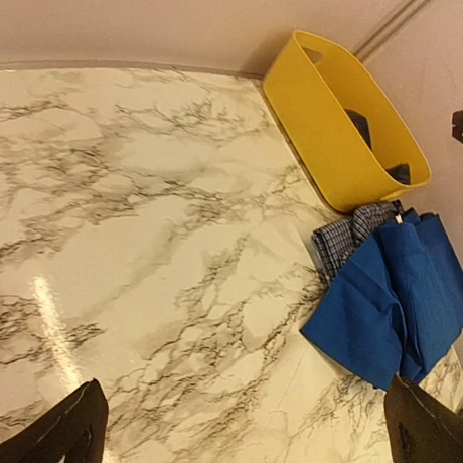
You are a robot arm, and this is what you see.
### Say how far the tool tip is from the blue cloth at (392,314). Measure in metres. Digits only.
0.337

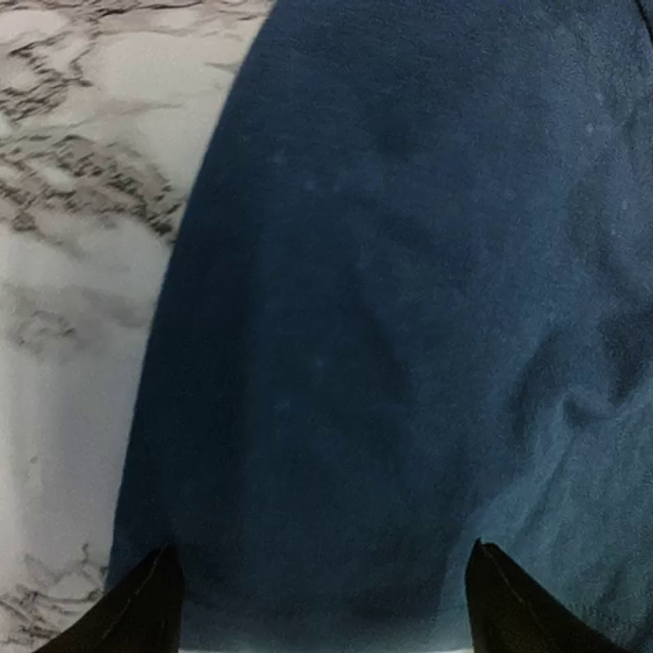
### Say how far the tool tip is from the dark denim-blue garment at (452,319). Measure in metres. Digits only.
0.063

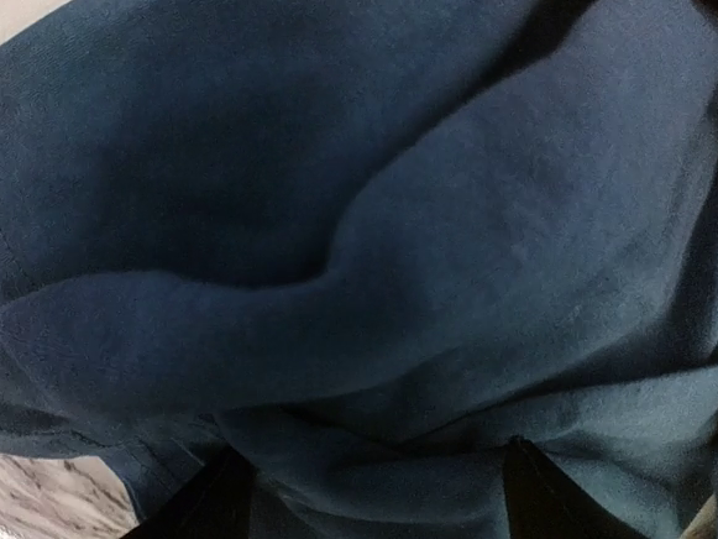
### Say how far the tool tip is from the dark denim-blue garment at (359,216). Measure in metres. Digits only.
0.062

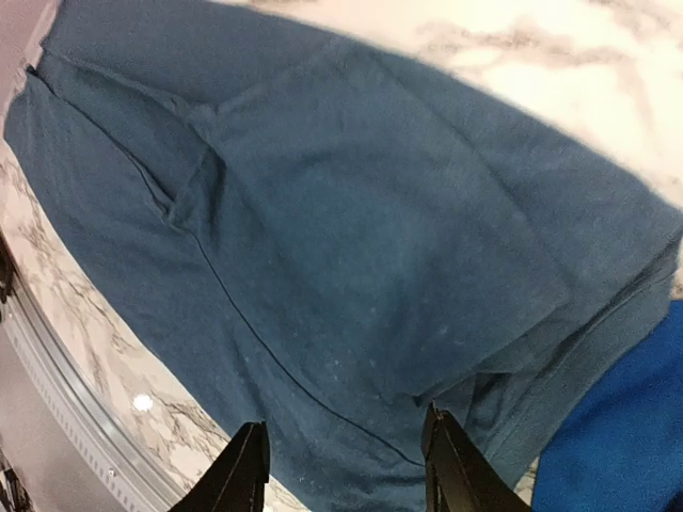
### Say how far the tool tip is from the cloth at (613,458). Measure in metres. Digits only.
0.139

